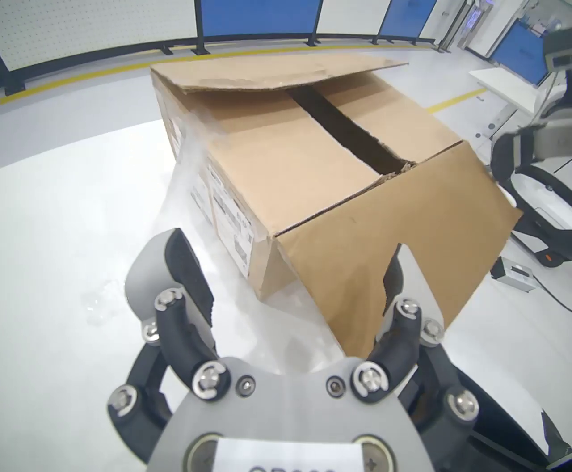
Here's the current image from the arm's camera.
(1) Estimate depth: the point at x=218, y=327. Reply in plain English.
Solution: By my estimate, the point at x=218, y=327 is 25 cm from the camera.
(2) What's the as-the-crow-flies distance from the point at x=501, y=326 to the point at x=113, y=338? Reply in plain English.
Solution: The straight-line distance between the point at x=501, y=326 and the point at x=113, y=338 is 157 cm.
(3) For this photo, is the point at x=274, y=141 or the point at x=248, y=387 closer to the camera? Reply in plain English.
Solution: The nearer to the camera, of the point at x=274, y=141 and the point at x=248, y=387, is the point at x=248, y=387.
